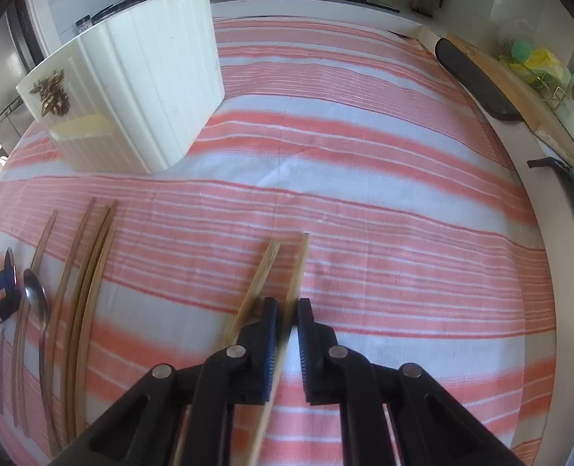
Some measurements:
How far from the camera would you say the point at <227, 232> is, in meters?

0.143 m

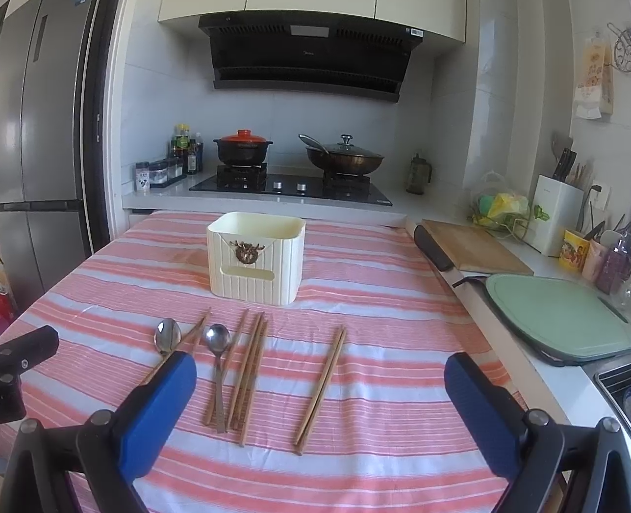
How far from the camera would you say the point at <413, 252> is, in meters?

0.828 m

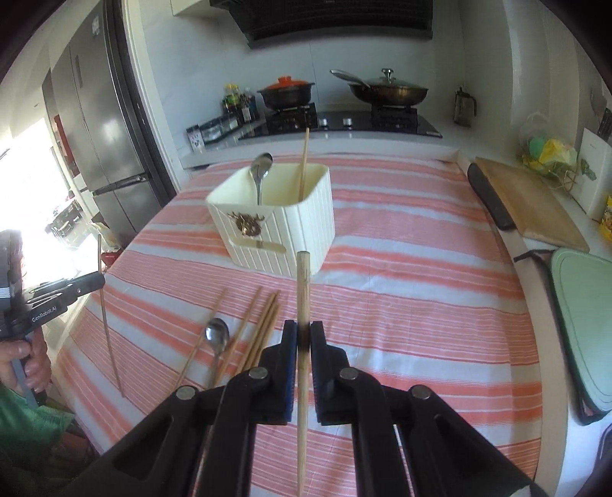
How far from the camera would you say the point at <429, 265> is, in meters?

0.323 m

